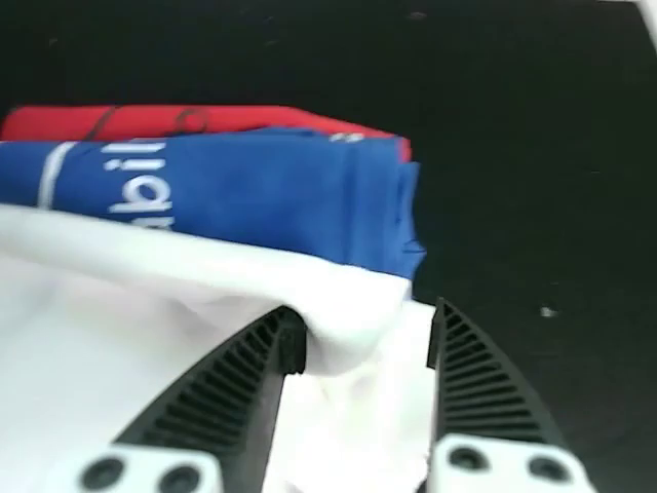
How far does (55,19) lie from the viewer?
24.0cm

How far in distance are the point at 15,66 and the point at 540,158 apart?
295mm

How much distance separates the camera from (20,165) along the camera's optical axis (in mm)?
165

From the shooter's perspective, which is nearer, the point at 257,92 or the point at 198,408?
the point at 198,408

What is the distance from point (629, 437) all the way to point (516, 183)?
0.515 ft

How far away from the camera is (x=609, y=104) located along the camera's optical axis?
1.032 ft

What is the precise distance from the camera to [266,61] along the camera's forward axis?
26.2 centimetres

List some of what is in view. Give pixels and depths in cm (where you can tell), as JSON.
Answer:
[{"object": "white shirt", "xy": [124, 359]}, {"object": "red shirt", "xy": [186, 122]}, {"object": "blue shirt", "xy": [258, 196], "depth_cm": 16.6}]

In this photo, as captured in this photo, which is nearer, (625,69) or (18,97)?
(18,97)

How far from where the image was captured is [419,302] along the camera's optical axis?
250 mm

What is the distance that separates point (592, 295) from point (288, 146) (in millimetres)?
216

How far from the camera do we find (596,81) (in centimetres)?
31.6

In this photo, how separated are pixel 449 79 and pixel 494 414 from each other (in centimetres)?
24.3

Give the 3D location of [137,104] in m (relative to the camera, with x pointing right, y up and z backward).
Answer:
(-0.095, 0.069, -0.239)

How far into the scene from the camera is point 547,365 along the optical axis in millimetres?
260

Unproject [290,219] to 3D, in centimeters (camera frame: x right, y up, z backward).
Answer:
(-1.2, 0.7, -16.6)

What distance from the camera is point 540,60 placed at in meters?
0.308
